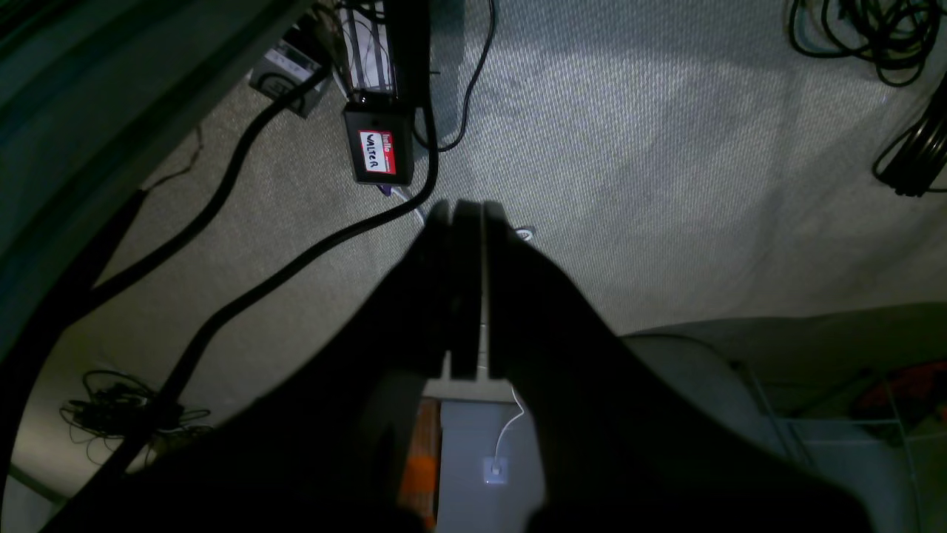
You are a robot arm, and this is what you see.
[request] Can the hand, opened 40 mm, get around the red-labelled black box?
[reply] No
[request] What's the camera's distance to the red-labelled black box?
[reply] About 629 mm
